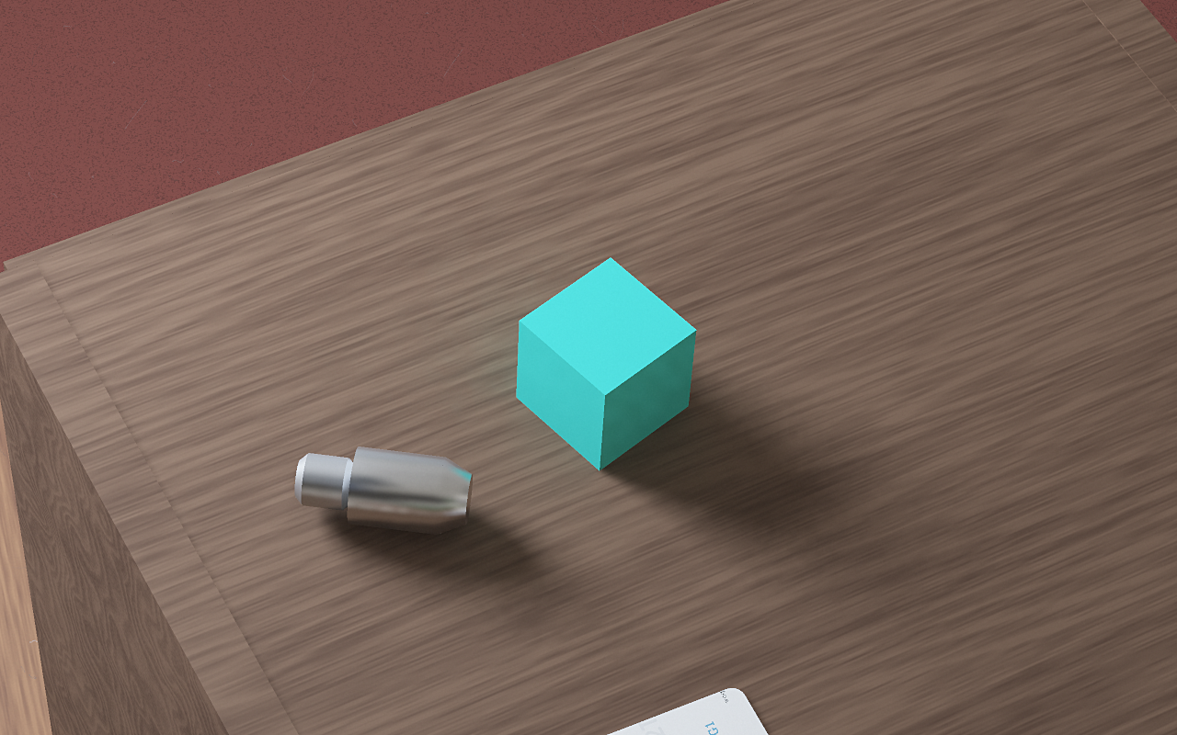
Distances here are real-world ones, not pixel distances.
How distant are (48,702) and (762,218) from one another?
29.0cm

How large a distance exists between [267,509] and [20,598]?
312 millimetres

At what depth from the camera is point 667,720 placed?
0.814 m

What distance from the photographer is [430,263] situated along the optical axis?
2.954 feet

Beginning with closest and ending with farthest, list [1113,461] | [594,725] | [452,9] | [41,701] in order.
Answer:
1. [594,725]
2. [1113,461]
3. [41,701]
4. [452,9]

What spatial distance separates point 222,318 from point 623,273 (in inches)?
4.25

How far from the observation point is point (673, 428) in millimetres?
870

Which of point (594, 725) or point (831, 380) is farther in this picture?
point (831, 380)

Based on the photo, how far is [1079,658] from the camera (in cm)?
83.1

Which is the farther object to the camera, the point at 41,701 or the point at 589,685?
the point at 41,701

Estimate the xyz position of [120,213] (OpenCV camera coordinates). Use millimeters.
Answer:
(-288, -95, 2097)

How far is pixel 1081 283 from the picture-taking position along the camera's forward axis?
0.905 metres

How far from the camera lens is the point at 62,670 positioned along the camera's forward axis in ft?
3.287

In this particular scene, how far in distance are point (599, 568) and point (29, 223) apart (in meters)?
1.301

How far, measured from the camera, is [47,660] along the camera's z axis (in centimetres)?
102.0

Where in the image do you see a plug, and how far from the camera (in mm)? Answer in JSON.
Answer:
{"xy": [388, 489], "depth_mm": 832}

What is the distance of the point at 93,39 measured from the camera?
2.186m

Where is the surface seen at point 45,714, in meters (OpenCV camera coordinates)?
(-0.177, 0.113, 1.110)
